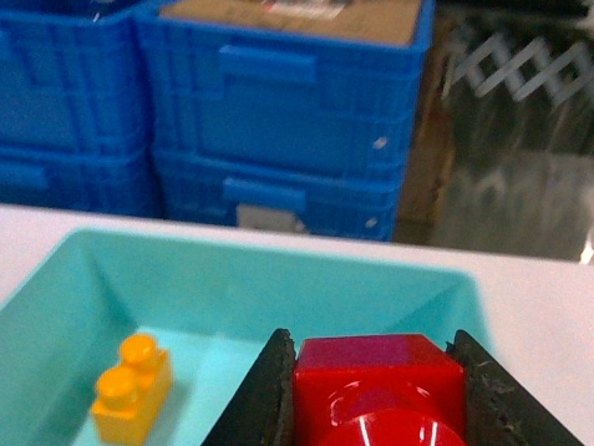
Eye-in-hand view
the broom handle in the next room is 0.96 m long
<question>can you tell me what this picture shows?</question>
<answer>a gripper is holding a red object over a pale green bin with an orange toy brick inside, and there are blue crates in the background.</answer>
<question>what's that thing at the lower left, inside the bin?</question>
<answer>it's an orange toy building brick with studs.</answer>
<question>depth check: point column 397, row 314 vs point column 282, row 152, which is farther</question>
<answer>Point column 282, row 152</answer>
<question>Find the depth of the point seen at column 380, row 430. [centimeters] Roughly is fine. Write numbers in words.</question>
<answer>Seven centimetres</answer>
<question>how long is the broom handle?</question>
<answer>it's 0.96 m long.</answer>
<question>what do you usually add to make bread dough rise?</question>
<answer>yeast</answer>
